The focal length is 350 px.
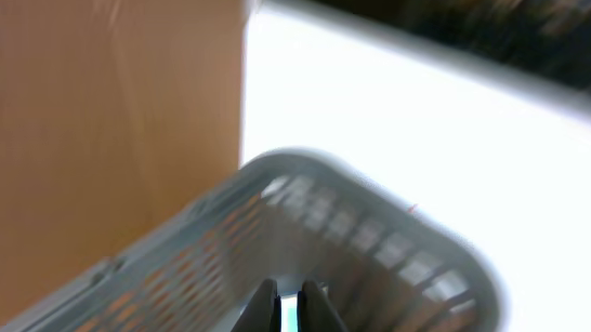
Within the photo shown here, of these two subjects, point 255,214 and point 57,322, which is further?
point 255,214

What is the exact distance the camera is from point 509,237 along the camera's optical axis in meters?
0.477

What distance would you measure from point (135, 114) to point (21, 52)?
0.142m

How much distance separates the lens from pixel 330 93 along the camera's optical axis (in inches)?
20.40

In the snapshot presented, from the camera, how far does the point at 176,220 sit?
0.337 meters

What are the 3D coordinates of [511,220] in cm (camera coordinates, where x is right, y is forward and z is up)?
(28.1, 46.0, -7.1)

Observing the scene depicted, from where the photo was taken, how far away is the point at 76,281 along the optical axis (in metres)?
0.280

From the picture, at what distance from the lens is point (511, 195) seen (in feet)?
1.455

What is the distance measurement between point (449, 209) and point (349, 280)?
0.579ft

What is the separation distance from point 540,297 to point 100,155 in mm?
634

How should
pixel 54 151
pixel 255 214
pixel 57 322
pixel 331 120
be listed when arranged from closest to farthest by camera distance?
pixel 57 322, pixel 54 151, pixel 255 214, pixel 331 120

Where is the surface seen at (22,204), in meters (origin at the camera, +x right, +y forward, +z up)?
(-0.293, 0.364, -0.042)

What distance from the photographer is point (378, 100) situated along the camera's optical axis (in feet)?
1.571

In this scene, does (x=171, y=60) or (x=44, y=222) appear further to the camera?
(x=171, y=60)

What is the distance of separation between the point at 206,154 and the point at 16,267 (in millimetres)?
292

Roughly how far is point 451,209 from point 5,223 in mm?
548

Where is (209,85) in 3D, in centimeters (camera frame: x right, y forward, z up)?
(-12.8, 52.0, 11.8)

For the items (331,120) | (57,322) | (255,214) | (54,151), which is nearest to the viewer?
(57,322)

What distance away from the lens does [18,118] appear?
327 millimetres

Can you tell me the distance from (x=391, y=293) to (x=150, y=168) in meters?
0.366

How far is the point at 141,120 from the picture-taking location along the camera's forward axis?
0.448 m

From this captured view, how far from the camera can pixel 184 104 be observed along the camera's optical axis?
0.495 m
